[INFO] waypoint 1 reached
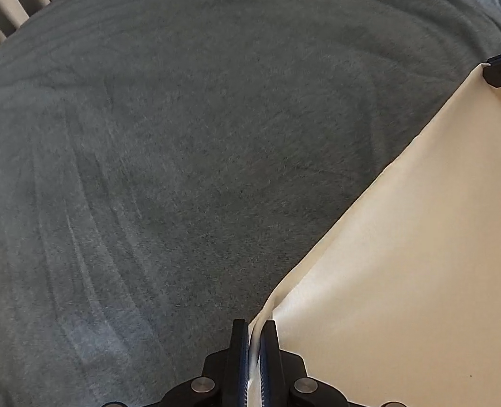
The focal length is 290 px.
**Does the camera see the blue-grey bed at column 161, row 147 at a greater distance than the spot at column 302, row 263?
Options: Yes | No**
Yes

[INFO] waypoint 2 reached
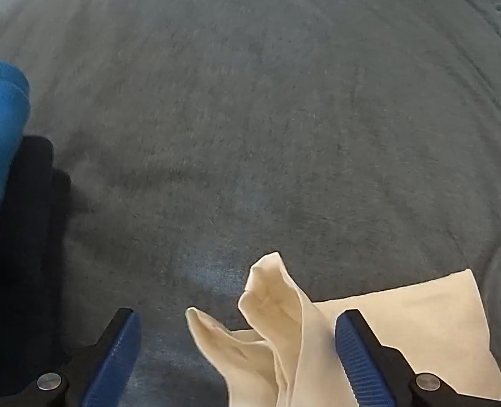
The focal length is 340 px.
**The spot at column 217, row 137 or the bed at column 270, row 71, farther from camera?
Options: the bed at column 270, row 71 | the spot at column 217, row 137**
the bed at column 270, row 71

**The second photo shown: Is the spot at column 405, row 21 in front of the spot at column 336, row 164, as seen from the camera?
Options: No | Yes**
No

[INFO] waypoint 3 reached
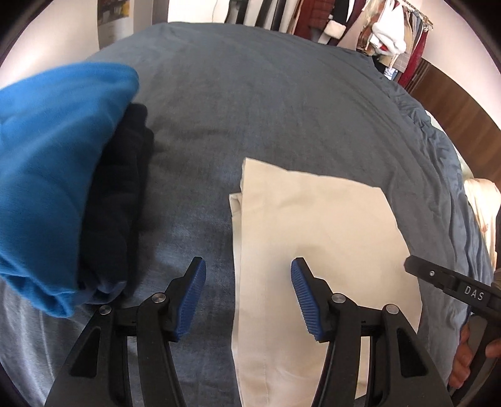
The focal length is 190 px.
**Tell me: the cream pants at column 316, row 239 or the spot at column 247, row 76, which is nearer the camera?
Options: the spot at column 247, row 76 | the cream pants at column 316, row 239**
the cream pants at column 316, row 239

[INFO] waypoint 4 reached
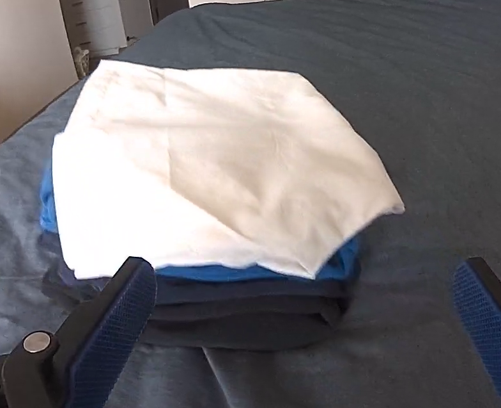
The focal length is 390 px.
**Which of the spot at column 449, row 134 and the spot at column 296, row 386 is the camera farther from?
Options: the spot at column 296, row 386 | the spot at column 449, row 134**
the spot at column 449, row 134

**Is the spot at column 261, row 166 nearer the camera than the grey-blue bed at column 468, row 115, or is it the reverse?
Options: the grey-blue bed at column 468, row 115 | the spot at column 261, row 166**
the spot at column 261, row 166

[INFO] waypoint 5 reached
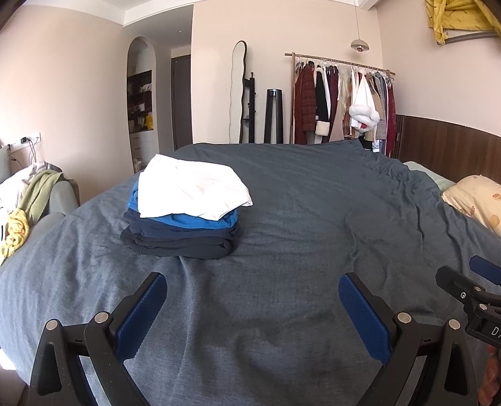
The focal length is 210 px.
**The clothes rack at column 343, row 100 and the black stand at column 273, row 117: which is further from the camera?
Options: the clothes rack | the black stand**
the black stand

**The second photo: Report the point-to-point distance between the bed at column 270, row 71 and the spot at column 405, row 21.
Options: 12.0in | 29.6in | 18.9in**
12.0in

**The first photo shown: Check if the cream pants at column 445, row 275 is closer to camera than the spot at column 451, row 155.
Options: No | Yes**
Yes

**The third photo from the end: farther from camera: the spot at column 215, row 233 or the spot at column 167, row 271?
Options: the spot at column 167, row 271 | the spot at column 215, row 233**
the spot at column 215, row 233

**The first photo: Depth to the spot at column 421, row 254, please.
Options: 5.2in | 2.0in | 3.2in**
5.2in

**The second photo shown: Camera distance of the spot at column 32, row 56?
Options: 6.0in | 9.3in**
9.3in

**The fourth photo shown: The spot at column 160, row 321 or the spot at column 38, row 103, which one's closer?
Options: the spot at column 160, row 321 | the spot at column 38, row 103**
the spot at column 160, row 321

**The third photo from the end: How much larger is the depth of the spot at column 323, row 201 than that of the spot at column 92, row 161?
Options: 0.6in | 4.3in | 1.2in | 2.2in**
4.3in

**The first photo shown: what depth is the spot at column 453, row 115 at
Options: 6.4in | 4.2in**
6.4in

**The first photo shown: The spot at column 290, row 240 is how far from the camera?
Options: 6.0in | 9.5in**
6.0in

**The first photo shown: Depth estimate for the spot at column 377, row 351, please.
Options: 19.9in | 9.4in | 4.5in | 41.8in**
4.5in

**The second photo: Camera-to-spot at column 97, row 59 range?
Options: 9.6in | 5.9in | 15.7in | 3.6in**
9.6in

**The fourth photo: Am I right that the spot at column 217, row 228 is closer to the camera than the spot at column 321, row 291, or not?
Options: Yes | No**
Yes

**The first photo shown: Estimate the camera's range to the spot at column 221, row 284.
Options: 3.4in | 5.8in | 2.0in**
5.8in

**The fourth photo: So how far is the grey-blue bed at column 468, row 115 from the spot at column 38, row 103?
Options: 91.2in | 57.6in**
91.2in

